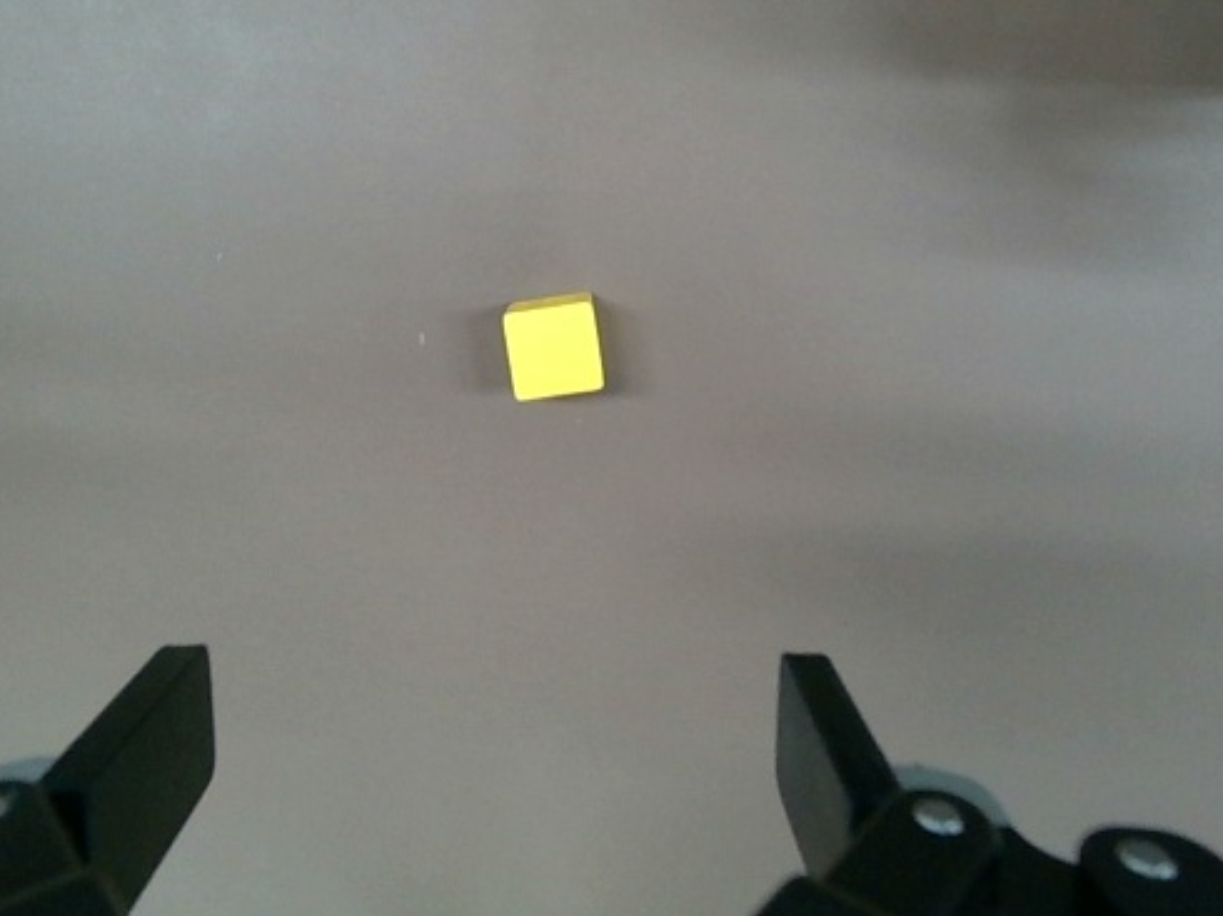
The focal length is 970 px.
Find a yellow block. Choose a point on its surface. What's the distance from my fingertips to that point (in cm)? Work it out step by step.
Where the fingertips would meet: at (504, 677), depth ≈ 16.4 cm
Yellow block: at (555, 348), depth ≈ 52.2 cm
Ahead = object depth − fingertip depth = 52.2 − 16.4 = 35.8 cm
Right of the fingertips ≈ 0.4 cm
Down from the fingertips ≈ -4.8 cm
Distance = √(ahead² + right² + down²) = √(35.8² + 0.4² + (-4.8)²) = 36.1 cm
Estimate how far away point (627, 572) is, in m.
0.593
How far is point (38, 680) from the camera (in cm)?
61.5
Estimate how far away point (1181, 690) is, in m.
0.594
